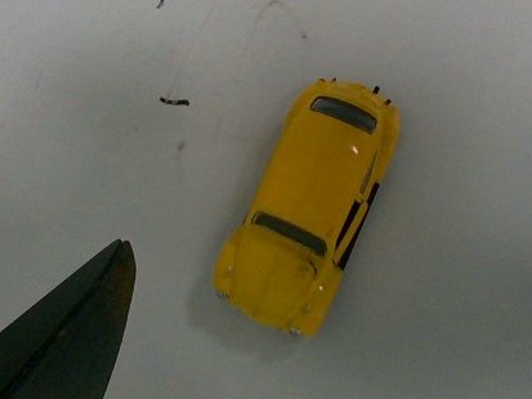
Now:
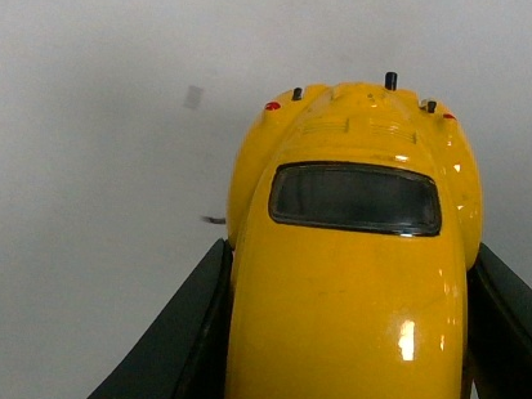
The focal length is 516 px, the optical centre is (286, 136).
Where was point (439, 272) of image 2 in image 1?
moved
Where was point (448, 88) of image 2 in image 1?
[378, 8]
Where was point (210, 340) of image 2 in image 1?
on the gripper
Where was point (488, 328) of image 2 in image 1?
on the gripper
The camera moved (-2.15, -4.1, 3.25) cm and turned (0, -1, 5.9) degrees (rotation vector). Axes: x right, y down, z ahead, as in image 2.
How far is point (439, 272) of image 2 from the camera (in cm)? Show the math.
Match in image 1: it moved, so can't triangulate
Depth by eye ≈ 7.4 cm
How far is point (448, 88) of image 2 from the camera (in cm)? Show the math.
Match in image 1: (378, 8)
Lens distortion: small
Corrected for the turn = (378, 8) rotated by (0, 1, -5.9) degrees = (374, -2)
Disparity in y = -2 − 88 = -90 px
Pixels from centre = -2 − 136 = -138 px
Depth = (focal length × move down − pixels from centre × move ahead) / disparity = (516 × (-4.1) − (-138) × 3.25) / (-90) = (-2115.6 − (-448.5)) / (-90) = -1667.1 / (-90) = 18.5 cm
